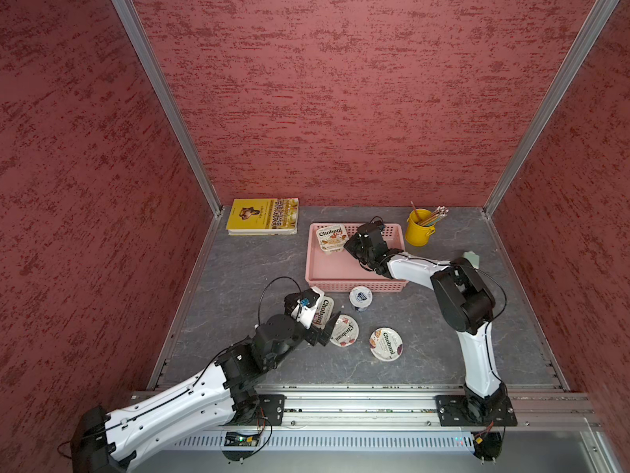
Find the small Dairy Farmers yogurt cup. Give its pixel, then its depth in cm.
(360, 297), 90.5 cm
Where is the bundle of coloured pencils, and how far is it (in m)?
(440, 213), 0.992 m
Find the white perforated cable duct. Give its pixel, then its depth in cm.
(207, 441), 71.6 cm
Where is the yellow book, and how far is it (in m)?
(246, 216), 1.150 m
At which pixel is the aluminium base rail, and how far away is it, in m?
(295, 410), 0.767 m
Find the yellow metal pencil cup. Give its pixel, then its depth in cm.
(417, 234), 106.1 cm
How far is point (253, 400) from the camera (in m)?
0.65
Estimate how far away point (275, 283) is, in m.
0.56
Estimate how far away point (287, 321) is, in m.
0.57
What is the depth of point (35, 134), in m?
0.52
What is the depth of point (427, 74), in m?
0.84
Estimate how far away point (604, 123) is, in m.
0.73
